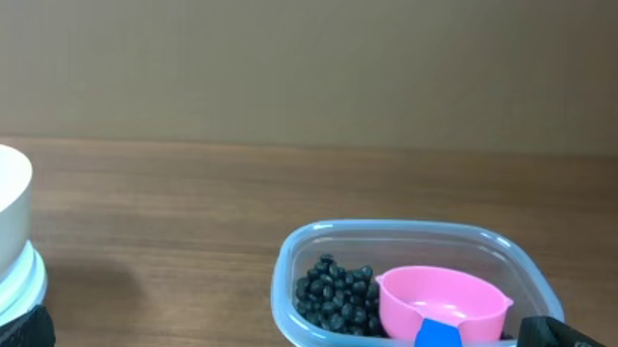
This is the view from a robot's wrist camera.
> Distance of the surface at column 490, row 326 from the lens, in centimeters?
26.9 cm
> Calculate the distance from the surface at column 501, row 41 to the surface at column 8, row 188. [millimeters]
532 mm
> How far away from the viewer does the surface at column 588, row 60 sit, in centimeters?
58.9 cm
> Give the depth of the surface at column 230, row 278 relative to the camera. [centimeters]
39.6 cm
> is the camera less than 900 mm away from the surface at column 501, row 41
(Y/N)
Y
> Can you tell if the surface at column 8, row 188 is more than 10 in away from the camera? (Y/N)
Y
